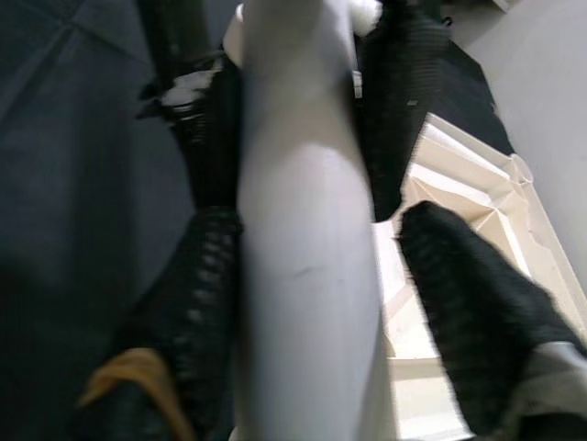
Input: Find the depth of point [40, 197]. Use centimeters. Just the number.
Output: 19.5
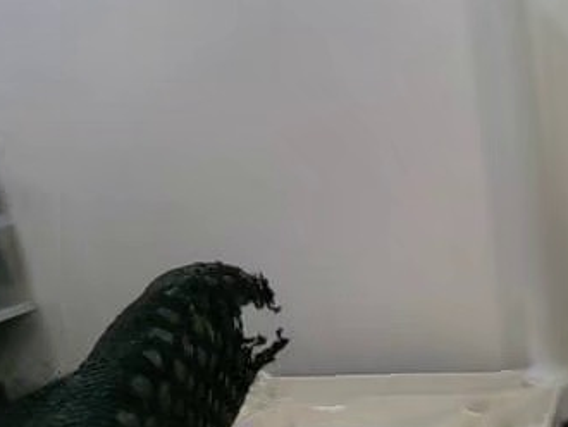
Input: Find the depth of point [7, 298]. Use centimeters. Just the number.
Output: 110.5
